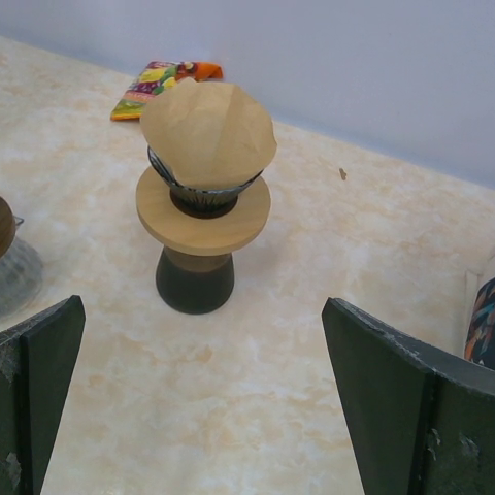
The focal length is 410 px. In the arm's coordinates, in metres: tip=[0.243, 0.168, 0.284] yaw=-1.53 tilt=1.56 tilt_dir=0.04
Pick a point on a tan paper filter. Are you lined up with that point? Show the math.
Tan paper filter: pixel (209, 133)
Spot straight below the gripper: (185, 465)
Error right in the image ~ 0.006 m
Error up in the image ~ 0.182 m
Image right, in the arm's axes = (cos(yaw), sin(yaw)) = (cos(-1.53), sin(-1.53)) = (0.041, -0.999)
Image up, in the arm's axes = (-sin(yaw), cos(yaw)) = (0.999, 0.041)
Move = error right * image right + error up * image up = 0.006 * (0.041, -0.999) + 0.182 * (0.999, 0.041) = (0.182, 0.001) m
New position = tip + move = (0.243, 0.168) + (0.182, 0.001) = (0.425, 0.169) m
Length of the move = sqrt(0.182**2 + 0.001**2) = 0.182 m
Lined up (within 0.02 m)? 0.182 >= 0.02, so no
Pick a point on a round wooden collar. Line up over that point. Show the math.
Round wooden collar: pixel (219, 236)
Spot straight below the gripper: (185, 465)
Error right in the image ~ 0.019 m
Error up in the image ~ 0.141 m
Image right, in the arm's axes = (cos(yaw), sin(yaw)) = (cos(-1.53), sin(-1.53)) = (0.041, -0.999)
Image up, in the arm's axes = (-sin(yaw), cos(yaw)) = (0.999, 0.041)
Move = error right * image right + error up * image up = 0.019 * (0.041, -0.999) + 0.141 * (0.999, 0.041) = (0.142, -0.013) m
New position = tip + move = (0.243, 0.168) + (0.142, -0.013) = (0.385, 0.155) m
Length of the move = sqrt(0.142**2 + (-0.013)**2) = 0.143 m
Lined up before moving (within 0.02 m)? 0.143 >= 0.02, so no
